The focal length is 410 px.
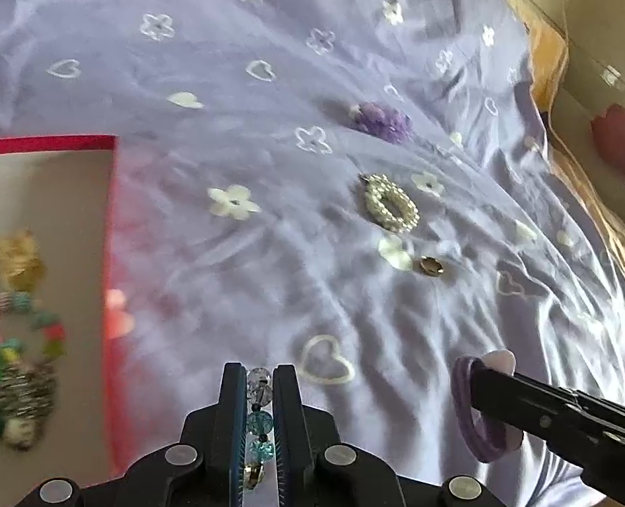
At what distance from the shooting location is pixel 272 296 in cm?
27.9

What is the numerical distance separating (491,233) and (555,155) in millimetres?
725

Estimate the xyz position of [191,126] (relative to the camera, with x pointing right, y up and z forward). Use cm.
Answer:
(-11.4, 12.5, 37.0)

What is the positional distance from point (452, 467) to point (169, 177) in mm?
306

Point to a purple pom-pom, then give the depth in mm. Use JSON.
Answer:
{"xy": [383, 120], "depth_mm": 490}

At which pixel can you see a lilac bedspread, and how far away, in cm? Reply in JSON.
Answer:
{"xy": [209, 37], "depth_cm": 47.7}

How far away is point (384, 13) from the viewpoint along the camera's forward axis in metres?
0.570

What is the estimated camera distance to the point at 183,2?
1.474 ft

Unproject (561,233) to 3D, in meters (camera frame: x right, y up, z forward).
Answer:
(0.454, 0.040, 0.640)

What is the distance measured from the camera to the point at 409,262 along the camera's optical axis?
1.181 feet

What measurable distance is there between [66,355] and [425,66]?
68.4cm

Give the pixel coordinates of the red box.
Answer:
(99, 235)

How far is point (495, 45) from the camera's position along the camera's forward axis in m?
0.699

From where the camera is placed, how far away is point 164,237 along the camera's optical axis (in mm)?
281

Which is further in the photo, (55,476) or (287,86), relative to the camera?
(287,86)

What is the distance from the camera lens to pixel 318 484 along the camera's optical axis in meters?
0.072

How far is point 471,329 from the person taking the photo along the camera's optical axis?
0.323 m

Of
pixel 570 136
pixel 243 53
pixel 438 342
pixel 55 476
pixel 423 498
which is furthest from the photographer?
pixel 570 136

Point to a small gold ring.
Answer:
(431, 267)

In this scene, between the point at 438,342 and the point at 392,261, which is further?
the point at 392,261

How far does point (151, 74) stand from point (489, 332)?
43.4 centimetres
